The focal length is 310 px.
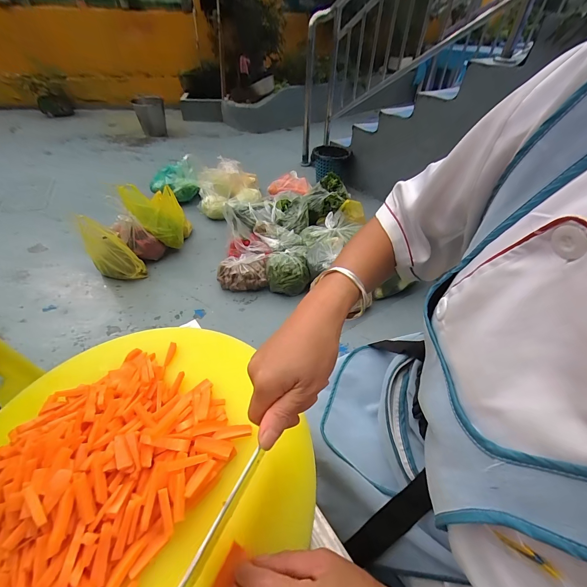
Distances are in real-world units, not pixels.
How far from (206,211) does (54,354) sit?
3.946 feet

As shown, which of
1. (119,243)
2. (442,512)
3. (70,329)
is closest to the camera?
(442,512)

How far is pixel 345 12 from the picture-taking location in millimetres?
1930

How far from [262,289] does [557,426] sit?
4.641 feet

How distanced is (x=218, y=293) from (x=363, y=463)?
1221 mm

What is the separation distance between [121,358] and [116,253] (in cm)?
123.8

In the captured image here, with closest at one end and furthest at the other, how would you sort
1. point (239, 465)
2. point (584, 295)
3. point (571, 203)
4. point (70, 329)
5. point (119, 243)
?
1. point (584, 295)
2. point (571, 203)
3. point (239, 465)
4. point (70, 329)
5. point (119, 243)

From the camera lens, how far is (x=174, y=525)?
0.278 meters

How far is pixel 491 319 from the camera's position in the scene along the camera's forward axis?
211 mm

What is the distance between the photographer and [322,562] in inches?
9.72

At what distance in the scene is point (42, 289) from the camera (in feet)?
4.680

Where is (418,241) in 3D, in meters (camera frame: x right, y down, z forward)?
(0.137, -0.058, 0.337)

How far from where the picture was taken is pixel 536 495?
0.174 metres

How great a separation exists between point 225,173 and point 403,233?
177.0cm

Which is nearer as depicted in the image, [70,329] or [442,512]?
[442,512]

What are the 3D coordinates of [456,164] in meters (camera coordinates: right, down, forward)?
(0.145, -0.114, 0.274)

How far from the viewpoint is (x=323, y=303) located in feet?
0.889

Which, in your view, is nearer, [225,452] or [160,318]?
[225,452]

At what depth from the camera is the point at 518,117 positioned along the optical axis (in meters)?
0.223

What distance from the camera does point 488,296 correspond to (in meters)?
0.215

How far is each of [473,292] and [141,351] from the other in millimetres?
412

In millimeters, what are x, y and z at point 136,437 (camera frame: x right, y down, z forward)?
(-166, 153, 321)

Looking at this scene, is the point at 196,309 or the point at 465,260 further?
the point at 196,309
